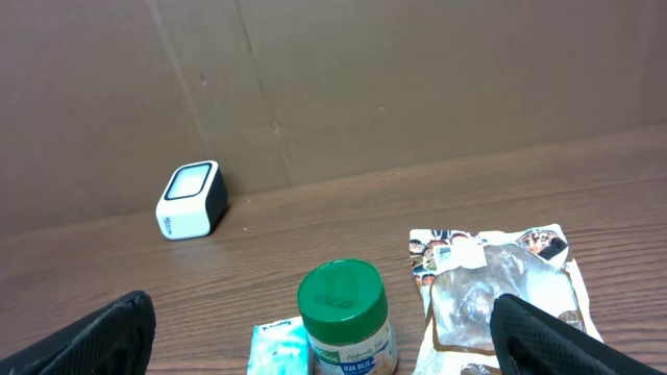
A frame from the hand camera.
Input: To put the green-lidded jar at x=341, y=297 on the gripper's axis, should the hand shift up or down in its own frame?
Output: You'd move down.
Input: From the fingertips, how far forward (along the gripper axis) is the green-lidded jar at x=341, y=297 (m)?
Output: That'd be 0.114 m.
